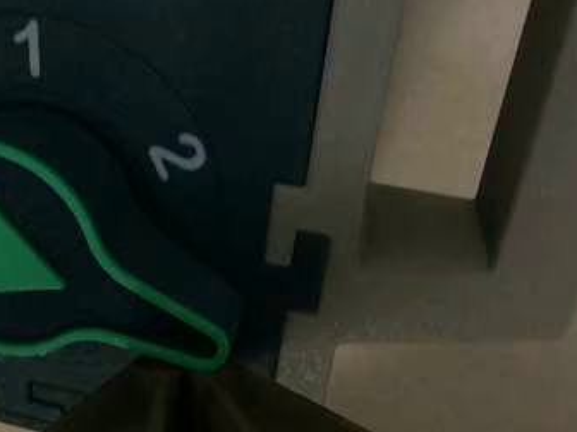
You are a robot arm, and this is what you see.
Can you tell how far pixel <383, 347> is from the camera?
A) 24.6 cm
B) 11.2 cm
A)

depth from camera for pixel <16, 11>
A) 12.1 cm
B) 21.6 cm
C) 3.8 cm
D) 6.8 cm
A)

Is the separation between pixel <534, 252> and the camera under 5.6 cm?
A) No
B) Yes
A)

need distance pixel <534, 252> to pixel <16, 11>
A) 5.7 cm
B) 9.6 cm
B)

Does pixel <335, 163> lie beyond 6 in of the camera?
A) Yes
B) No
B)

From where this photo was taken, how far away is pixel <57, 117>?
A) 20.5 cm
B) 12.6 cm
B)

